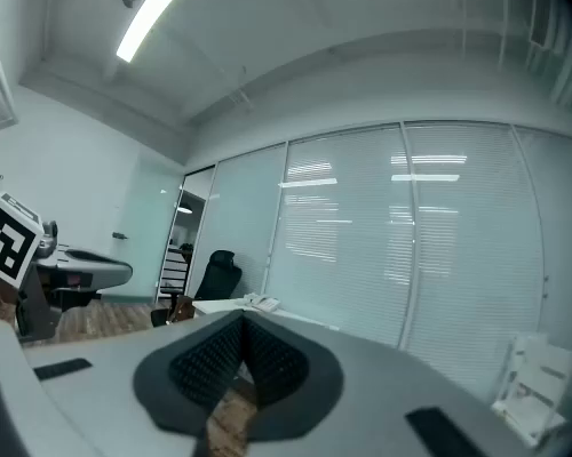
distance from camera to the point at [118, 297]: 177.6 centimetres.
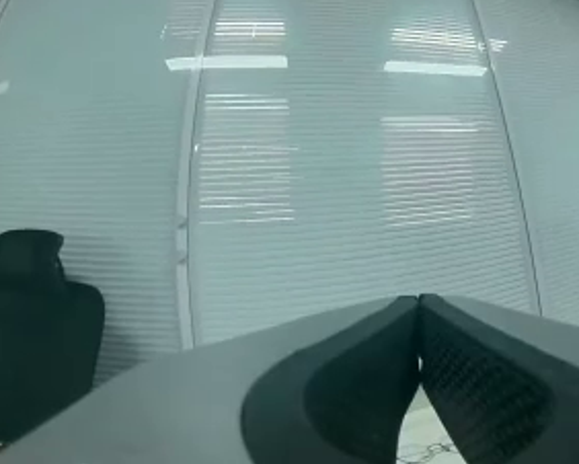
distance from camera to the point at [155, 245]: 100.2 centimetres.
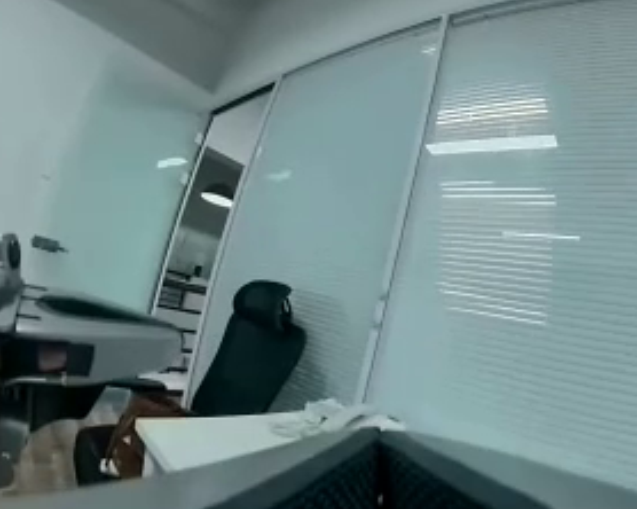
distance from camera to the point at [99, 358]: 17.5 centimetres.
